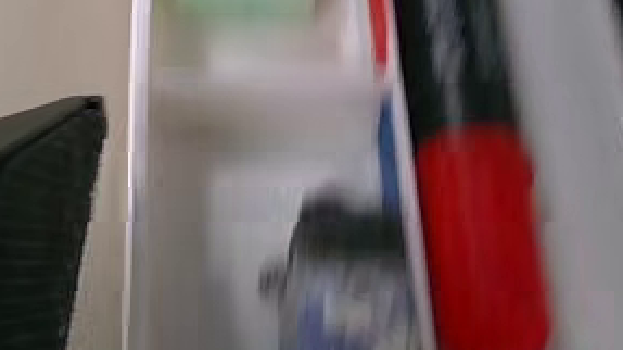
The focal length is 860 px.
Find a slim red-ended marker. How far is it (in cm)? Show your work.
Position in the image: (474, 166)
Edge pixels: (400, 50), (499, 37)
Apparent span = √((499 - 400)² + (50 - 37)²) = 100 px
Physical span ≈ 1.7 cm
Distance = focal length · physical span / apparent span = 860 · 1.7 / 100 = 14.6 cm
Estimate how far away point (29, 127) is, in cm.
8.6
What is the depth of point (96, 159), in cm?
10.2
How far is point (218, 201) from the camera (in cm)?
14.1
